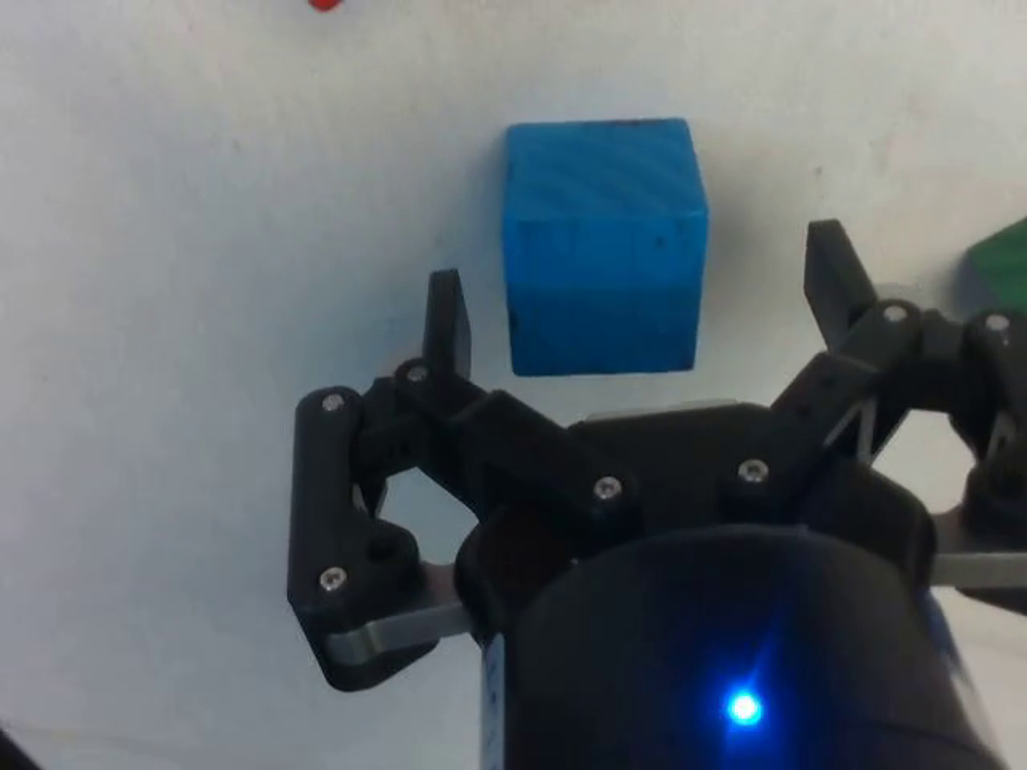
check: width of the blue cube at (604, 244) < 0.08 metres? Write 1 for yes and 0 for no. 1
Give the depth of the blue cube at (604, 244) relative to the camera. 23.5 centimetres.
